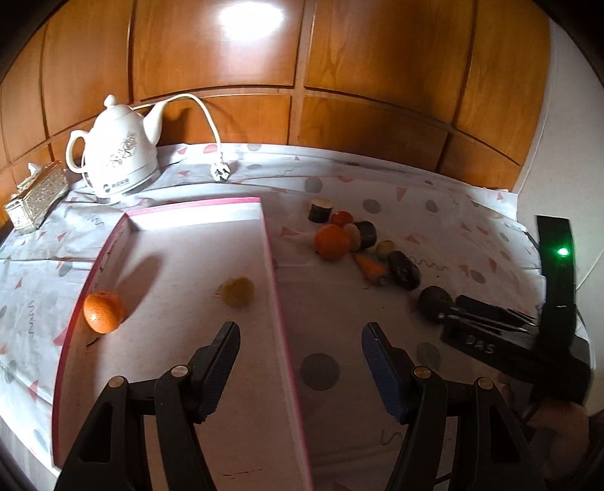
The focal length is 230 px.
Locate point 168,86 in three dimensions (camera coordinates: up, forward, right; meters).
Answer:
(0.377, 0.326, -0.281)

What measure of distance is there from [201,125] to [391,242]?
0.45 metres

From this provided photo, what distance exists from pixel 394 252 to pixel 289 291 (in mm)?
124

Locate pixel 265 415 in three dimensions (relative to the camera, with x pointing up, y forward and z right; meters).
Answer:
(-0.104, 0.132, -0.023)

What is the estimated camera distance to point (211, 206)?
0.873 feet

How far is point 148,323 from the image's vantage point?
6.60 inches

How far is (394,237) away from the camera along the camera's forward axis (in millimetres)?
311

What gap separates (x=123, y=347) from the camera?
0.478ft

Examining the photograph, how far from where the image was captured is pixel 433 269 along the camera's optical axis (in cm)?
27.1

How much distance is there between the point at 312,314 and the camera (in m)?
0.20

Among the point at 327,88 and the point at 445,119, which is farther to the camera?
the point at 445,119

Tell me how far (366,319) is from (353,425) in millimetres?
98

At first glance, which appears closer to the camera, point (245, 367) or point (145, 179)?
point (245, 367)

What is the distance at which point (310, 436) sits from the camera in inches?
4.97

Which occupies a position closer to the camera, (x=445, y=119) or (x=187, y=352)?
(x=187, y=352)

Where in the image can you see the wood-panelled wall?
[339, 56]

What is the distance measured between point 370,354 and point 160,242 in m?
0.25

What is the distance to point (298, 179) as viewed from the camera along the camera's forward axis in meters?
0.36

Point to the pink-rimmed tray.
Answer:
(263, 241)
